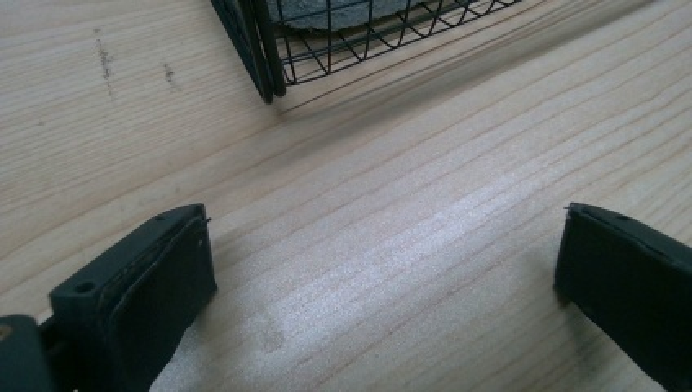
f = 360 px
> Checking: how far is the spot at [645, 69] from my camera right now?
0.133 meters
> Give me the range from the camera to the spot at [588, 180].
0.111 meters
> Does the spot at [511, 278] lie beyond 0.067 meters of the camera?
Yes
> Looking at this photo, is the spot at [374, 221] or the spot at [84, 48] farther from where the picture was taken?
The spot at [84, 48]
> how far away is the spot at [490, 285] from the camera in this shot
0.097 meters
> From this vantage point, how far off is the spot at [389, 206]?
0.108 meters
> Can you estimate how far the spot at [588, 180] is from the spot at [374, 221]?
0.070 meters
